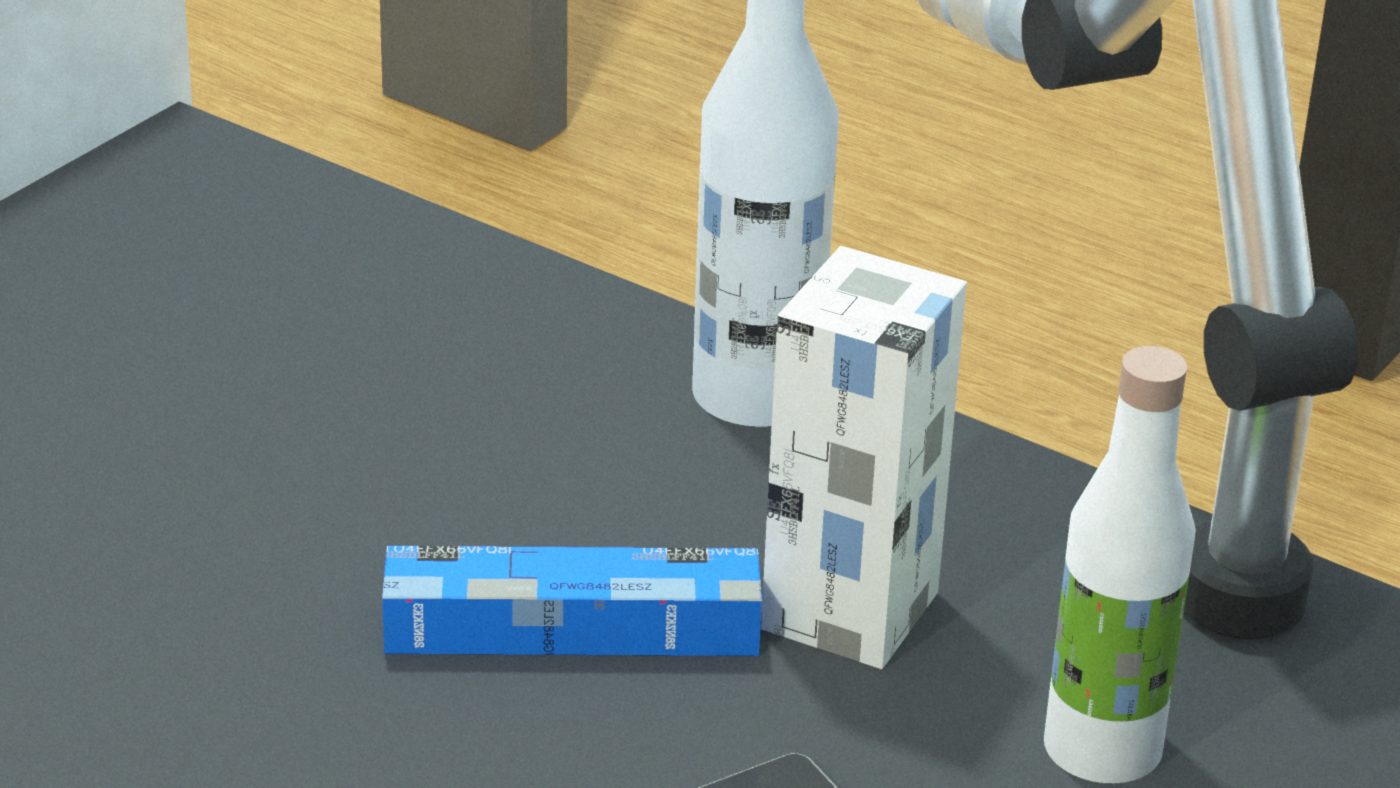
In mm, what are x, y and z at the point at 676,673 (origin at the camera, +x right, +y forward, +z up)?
(-12, 1613, -145)

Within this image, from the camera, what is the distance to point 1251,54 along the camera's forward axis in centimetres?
154.8

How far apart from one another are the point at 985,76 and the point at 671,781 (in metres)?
2.131

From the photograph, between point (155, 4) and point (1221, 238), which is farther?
point (1221, 238)

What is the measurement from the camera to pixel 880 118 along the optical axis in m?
3.482

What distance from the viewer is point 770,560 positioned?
1.617 m

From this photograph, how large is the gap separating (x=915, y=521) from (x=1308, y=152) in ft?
4.909

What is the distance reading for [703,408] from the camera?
1.814m

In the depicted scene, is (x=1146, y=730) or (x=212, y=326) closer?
(x=1146, y=730)

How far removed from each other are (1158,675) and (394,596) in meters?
0.390

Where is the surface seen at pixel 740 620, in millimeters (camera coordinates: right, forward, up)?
(21, 1612, -117)

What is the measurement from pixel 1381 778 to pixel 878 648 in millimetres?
262

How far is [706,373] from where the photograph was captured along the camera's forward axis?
179.9 centimetres

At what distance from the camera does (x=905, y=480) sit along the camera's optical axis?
1564 mm

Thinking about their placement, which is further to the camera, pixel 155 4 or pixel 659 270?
pixel 659 270

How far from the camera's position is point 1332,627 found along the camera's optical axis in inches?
65.42

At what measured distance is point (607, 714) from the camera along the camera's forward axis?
62.35 inches
